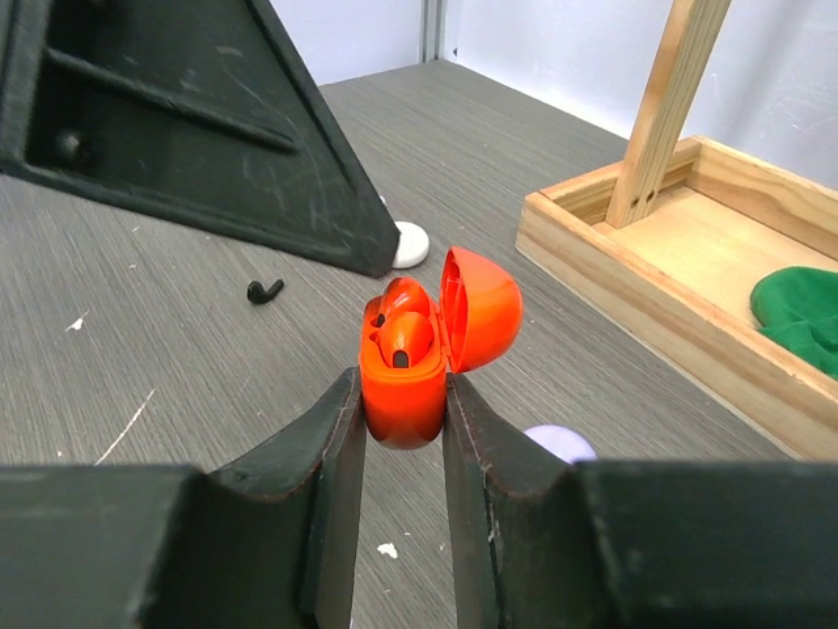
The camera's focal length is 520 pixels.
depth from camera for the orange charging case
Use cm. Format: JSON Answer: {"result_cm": 11.1}
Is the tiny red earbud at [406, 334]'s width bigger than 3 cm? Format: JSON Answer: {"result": false}
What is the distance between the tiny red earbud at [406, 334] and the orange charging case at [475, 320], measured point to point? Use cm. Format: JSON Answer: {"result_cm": 1.7}
